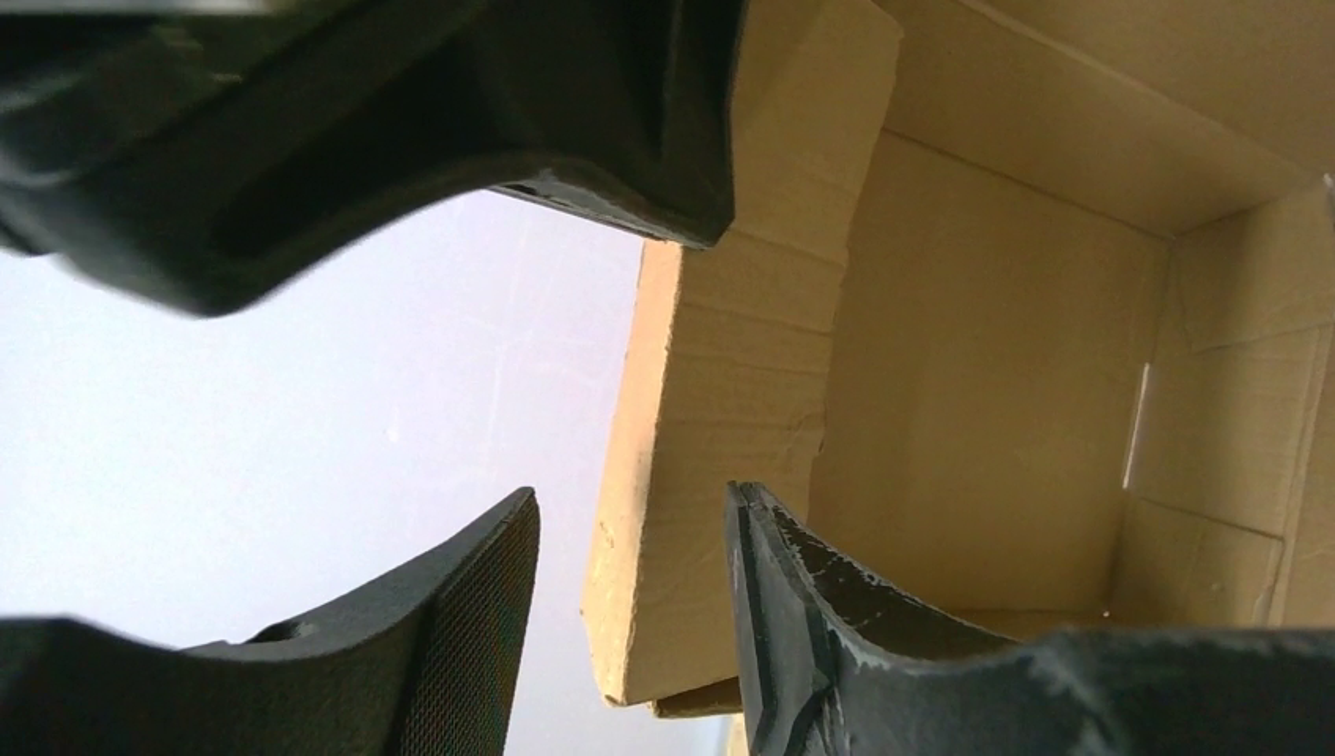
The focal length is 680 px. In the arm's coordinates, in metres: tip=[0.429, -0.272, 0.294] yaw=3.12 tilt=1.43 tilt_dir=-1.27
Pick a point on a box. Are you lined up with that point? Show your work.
Box: at (1072, 468)
Going straight down, the gripper lands at: (1303, 561)
Offset right in the image: about -0.061 m
Offset up in the image: about 0.047 m
Image right, in the arm's axes = (cos(yaw), sin(yaw)) = (cos(3.12), sin(3.12)) = (-1.000, 0.022)
Image up, in the arm's axes = (-sin(yaw), cos(yaw)) = (-0.022, -1.000)
Move = offset right * image right + offset up * image up = -0.061 * (-1.000, 0.022) + 0.047 * (-0.022, -1.000) = (0.060, -0.048) m
Target = tip + move = (0.429, -0.272) + (0.060, -0.048) = (0.489, -0.320) m
Length of the move = sqrt(0.060^2 + (-0.048)^2) = 0.077 m
Lined up (within 0.02 m)? 0.077 >= 0.02, so no
